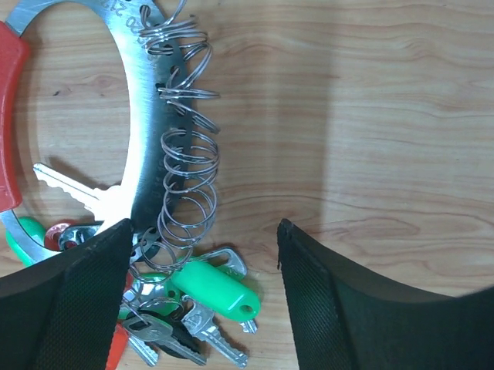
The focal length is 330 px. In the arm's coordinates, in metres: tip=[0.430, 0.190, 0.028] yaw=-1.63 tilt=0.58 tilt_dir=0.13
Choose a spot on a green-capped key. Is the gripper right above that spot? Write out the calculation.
Green-capped key: at (201, 280)
Where the gripper would land: (206, 222)
Offset right in the image ≈ -0.001 m
Offset up in the image ≈ -0.027 m
Image right, in the arm's axes = (cos(yaw), sin(yaw)) = (cos(-1.63), sin(-1.63)) = (-0.059, -0.998)
Image up, in the arm's axes = (-sin(yaw), cos(yaw)) = (0.998, -0.059)
Move = offset right * image right + offset up * image up = -0.001 * (-0.059, -0.998) + (-0.027) * (0.998, -0.059) = (-0.027, 0.003) m
New position = tip + move = (0.430, 0.190) + (-0.027, 0.003) = (0.403, 0.193) m
Distance to move = sqrt((-0.027)^2 + 0.003^2) = 0.027 m
Lined up (within 0.02 m)? 0.027 >= 0.02, so no
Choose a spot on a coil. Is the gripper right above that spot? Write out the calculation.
Coil: at (192, 167)
Where the gripper would land: (206, 222)
Offset right in the image ≈ -0.006 m
Offset up in the image ≈ 0.026 m
Image right, in the arm's axes = (cos(yaw), sin(yaw)) = (cos(-1.63), sin(-1.63)) = (-0.059, -0.998)
Image up, in the arm's axes = (-sin(yaw), cos(yaw)) = (0.998, -0.059)
Move = offset right * image right + offset up * image up = -0.006 * (-0.059, -0.998) + 0.026 * (0.998, -0.059) = (0.026, 0.004) m
New position = tip + move = (0.430, 0.190) + (0.026, 0.004) = (0.456, 0.194) m
Distance to move = sqrt(0.026^2 + 0.004^2) = 0.026 m
Lined up (within 0.02 m)? 0.026 >= 0.02, so no
